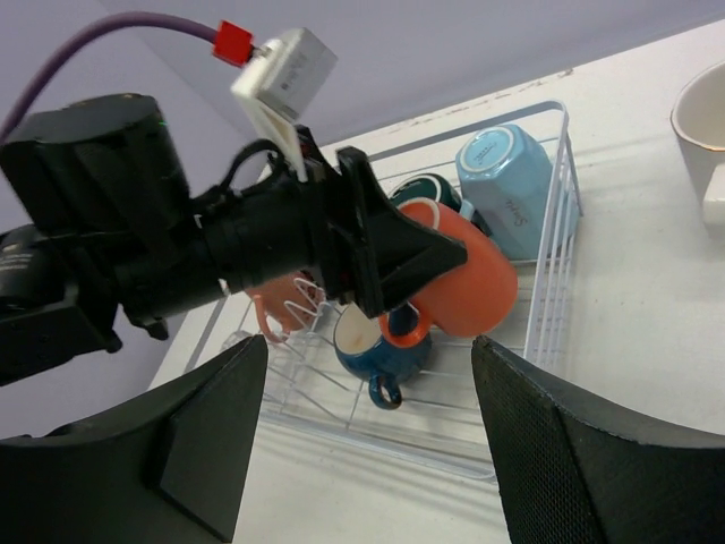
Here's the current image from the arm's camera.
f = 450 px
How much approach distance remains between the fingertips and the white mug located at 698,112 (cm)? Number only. 19.2
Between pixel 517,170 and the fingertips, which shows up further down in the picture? the fingertips
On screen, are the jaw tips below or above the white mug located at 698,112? below
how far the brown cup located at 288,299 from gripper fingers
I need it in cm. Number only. 40.1
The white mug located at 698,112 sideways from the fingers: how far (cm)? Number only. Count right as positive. +21.9
